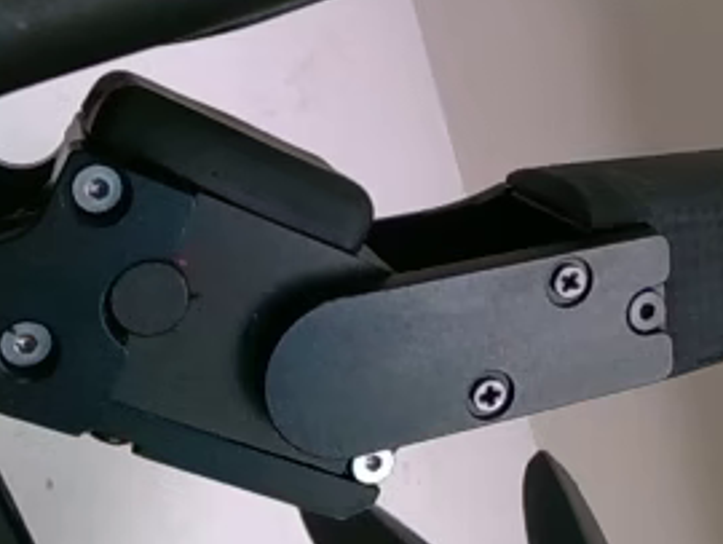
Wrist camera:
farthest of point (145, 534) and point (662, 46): point (662, 46)
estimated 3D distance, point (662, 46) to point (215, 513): 26.8 cm
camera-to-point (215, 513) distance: 34.3 cm
